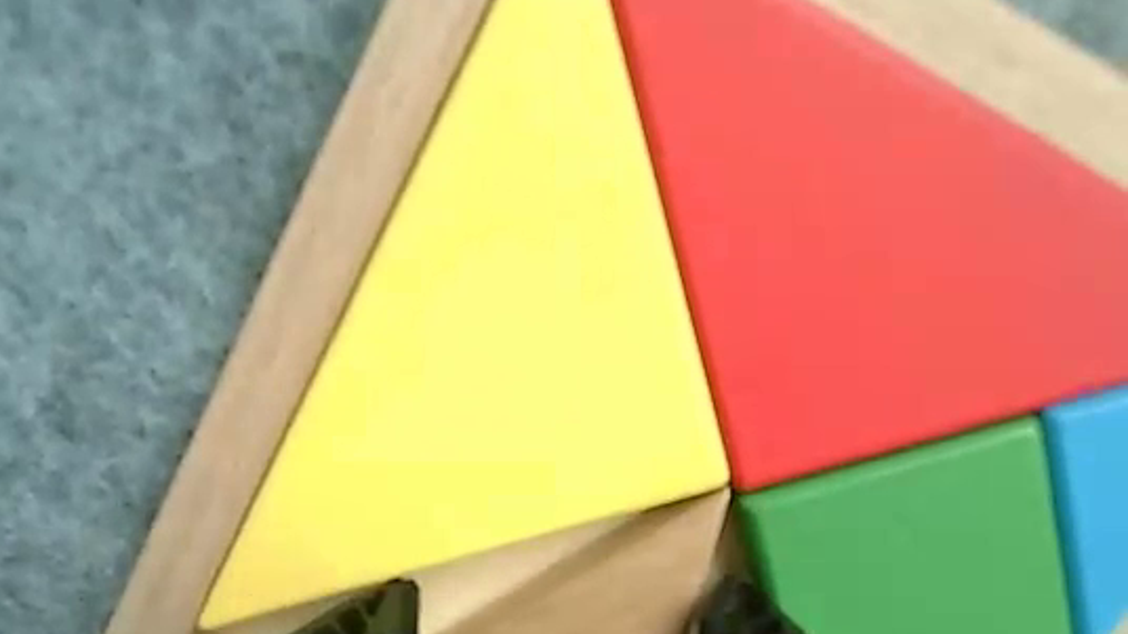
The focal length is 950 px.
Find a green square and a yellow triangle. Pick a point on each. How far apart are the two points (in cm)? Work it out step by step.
Green square: at (914, 559), depth ≈ 11.2 cm
Yellow triangle: at (508, 390), depth ≈ 10.9 cm
Difference across the image ≈ 5.2 cm
Depth difference = 11.2 − 10.9 = 0.3 cm
Straight-line distance = √(difference across the image² + depth difference²) = √(5.2² + 0.3²) = 5.2 cm
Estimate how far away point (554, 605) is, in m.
0.121
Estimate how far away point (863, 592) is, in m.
0.113
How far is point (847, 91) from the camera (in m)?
0.098
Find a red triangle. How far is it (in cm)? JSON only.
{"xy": [905, 270], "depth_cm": 10.3}
